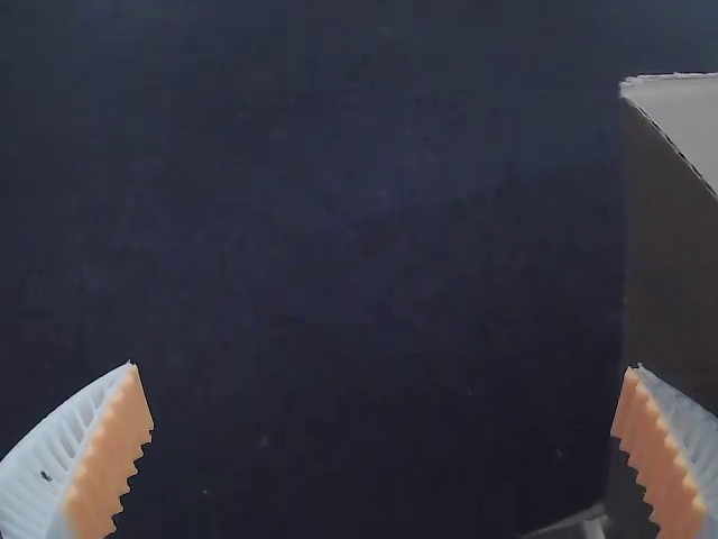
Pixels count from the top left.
1. What's the depth of the spot at pixel (500, 158) in this frame? Measure in centimeters. Round it. Write numbers in words.
Thirty-four centimetres
2. depth from camera for the spot at pixel (66, 495)
Measure in centimeters. Round it. Write numbers in words.
Nine centimetres
3. Order the spot at pixel (226, 519) and the spot at pixel (232, 216) by distance to the camera: which is closest?
The spot at pixel (226, 519)
4. Quick one: the spot at pixel (232, 122) nearer the lens than the spot at pixel (205, 391)? Answer yes or no.
No
5. Tell me how far it is between the spot at pixel (500, 158) and the spot at pixel (66, 495). Measure in centimeters. Round it. Write numbers in words.
Thirty centimetres
6. What depth would a depth sensor at the camera report for the spot at pixel (527, 79)? Measure in centimeters. Round it. Write numbers in words.
Thirty-eight centimetres
